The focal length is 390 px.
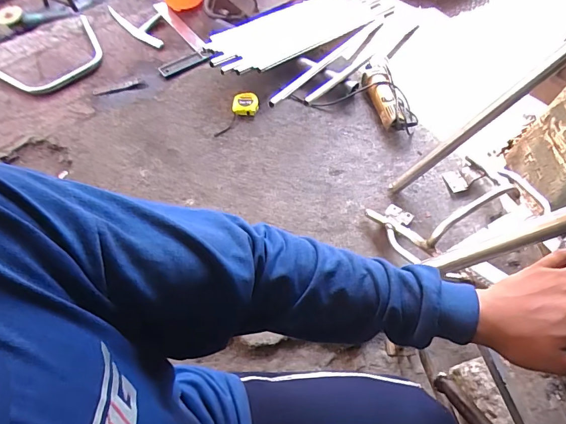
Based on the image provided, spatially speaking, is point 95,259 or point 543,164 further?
point 543,164

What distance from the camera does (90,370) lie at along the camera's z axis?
217 millimetres

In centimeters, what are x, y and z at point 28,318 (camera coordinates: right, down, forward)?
(-12.6, 5.3, 19.7)

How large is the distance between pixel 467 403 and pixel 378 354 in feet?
1.532

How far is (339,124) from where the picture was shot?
1089mm

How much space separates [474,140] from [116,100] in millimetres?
982

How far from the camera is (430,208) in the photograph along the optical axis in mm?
968

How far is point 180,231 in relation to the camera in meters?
0.291

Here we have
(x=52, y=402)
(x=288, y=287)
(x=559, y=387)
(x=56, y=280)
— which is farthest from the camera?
(x=559, y=387)

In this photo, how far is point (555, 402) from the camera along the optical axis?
0.579 metres

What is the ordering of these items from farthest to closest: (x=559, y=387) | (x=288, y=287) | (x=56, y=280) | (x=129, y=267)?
(x=559, y=387)
(x=288, y=287)
(x=129, y=267)
(x=56, y=280)

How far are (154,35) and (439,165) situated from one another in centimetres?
91.6

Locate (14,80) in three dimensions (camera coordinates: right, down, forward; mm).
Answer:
(-717, -351, 1060)

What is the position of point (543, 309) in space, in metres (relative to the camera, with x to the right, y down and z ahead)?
(0.226, 0.085, 0.332)

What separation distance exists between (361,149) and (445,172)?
8.87 inches

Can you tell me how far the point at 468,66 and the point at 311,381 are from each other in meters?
1.260

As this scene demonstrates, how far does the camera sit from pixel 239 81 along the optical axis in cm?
107.5

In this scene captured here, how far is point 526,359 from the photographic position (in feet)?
1.093

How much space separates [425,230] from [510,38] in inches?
33.09

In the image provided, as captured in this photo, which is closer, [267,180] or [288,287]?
[288,287]

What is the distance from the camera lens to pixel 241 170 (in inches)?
40.42

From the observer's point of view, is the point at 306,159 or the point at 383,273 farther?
the point at 306,159

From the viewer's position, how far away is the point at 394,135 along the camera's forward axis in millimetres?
1053
